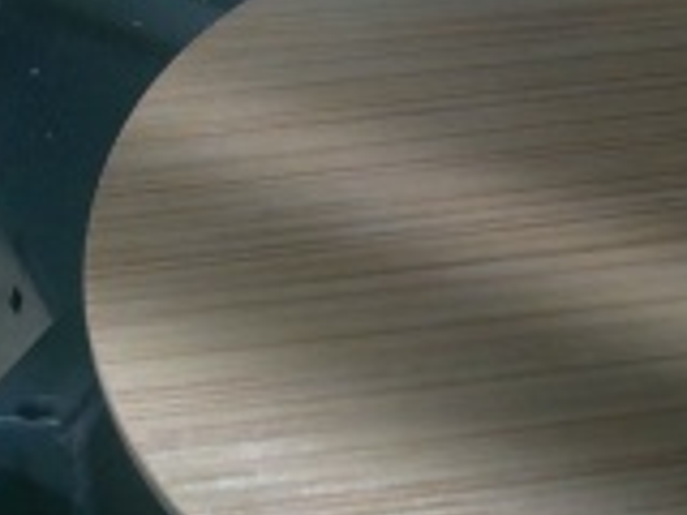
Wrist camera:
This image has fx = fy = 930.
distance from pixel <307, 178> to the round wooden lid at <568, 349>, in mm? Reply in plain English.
The 3D distance between pixel <307, 178> and the round wooden lid at <568, 349> comes to 24 mm.
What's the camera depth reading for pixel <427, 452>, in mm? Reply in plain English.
The z-distance from the camera to pixel <427, 452> is 60 mm.
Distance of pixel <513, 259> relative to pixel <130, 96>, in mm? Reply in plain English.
Going straight from pixel <130, 96> to pixel <513, 259> covers 198 mm.
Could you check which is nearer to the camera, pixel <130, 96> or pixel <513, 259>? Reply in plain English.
Out of pixel <130, 96> and pixel <513, 259>, closest to the camera is pixel <513, 259>.
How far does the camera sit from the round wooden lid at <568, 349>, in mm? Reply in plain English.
Along the camera's viewing axis, the round wooden lid at <568, 349> is 63 mm out.
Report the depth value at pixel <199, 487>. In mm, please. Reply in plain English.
The distance between the lens and pixel <199, 487> is 60 mm.
